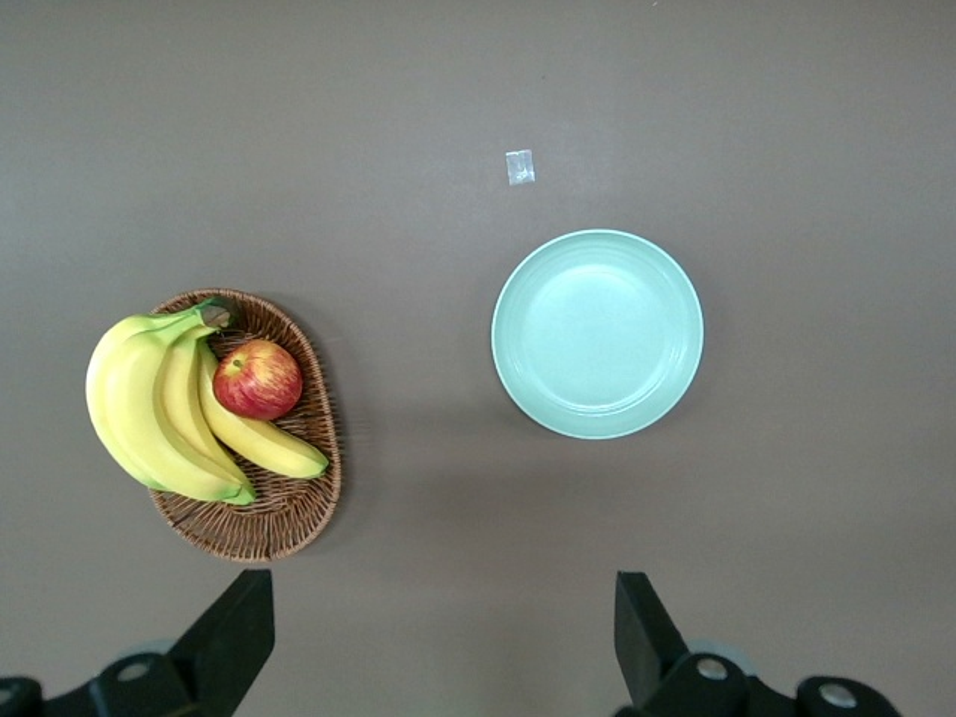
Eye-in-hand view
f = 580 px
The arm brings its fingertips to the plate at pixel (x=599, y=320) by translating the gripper 0.122 m to the right, 0.070 m up and 0.403 m forward.
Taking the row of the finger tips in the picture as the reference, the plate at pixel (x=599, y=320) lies above it.
